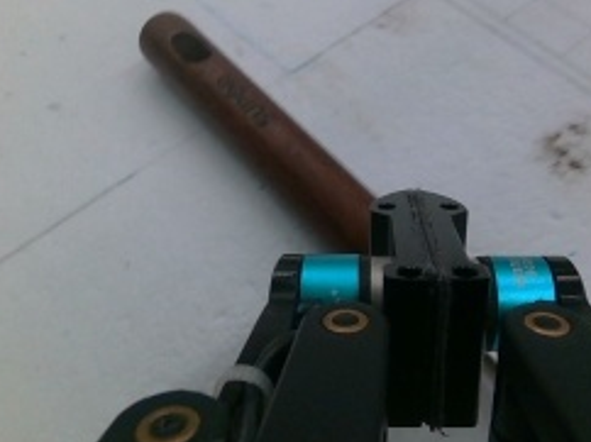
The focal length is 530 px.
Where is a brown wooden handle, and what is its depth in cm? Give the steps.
Pixel: (308, 174)
Edges: (244, 150), (283, 109)
Apparent size = sqrt((283 - 244)^2 + (150 - 109)^2) = 57 px
True size: about 1.5 cm
Distance = focal length * true size / apparent size = 530 * 1.5 / 57 = 13.9 cm
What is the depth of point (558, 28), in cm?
18.0
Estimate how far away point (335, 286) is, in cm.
7.7
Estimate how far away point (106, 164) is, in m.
0.15
